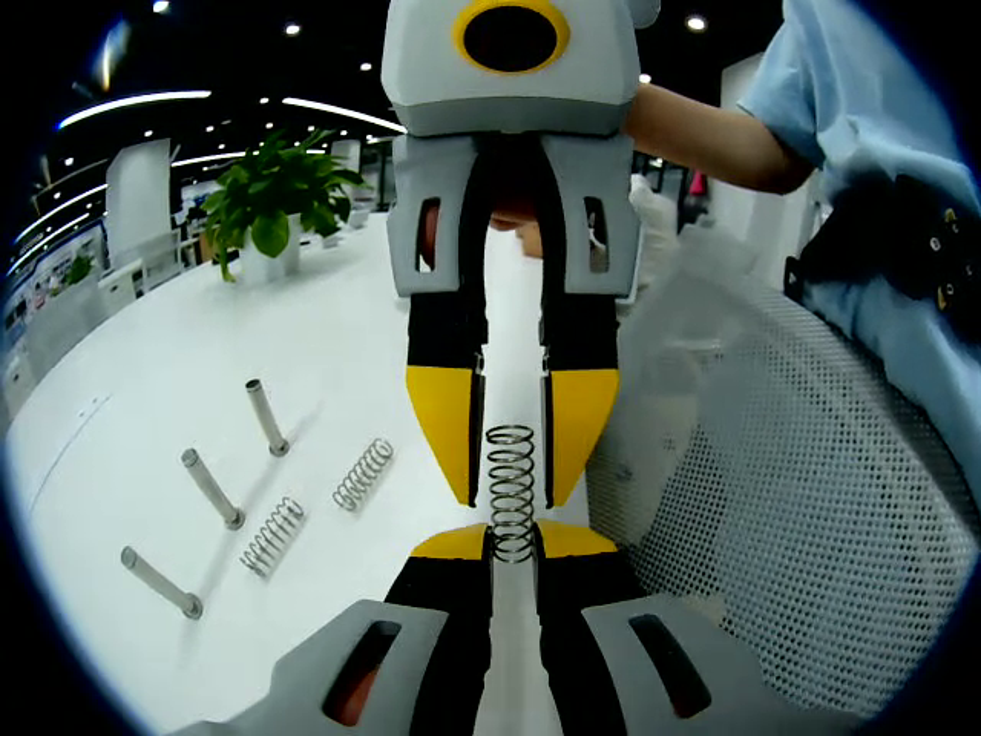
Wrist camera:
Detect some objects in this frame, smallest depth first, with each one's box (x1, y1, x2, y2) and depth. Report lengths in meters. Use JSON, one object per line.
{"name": "metal pin", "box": [245, 379, 290, 457], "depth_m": 0.189}
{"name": "green potted plant", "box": [204, 132, 365, 282], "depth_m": 0.391}

